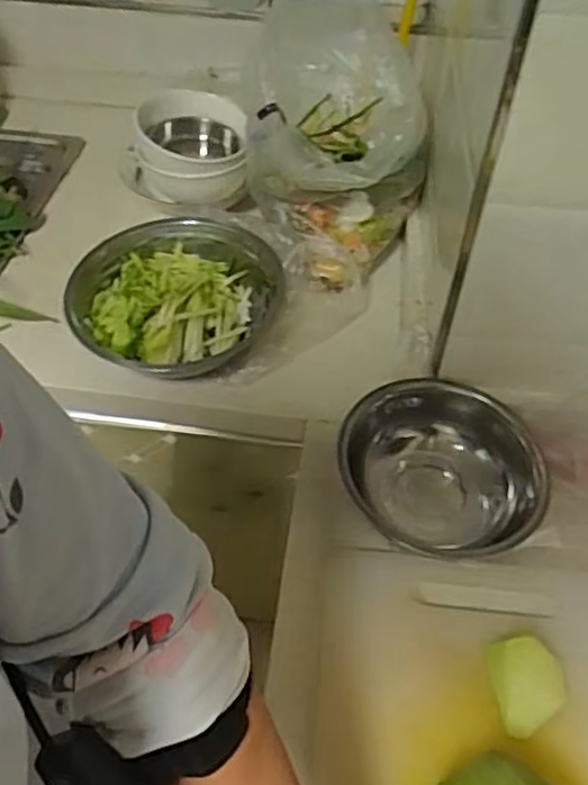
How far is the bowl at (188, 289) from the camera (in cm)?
79.8
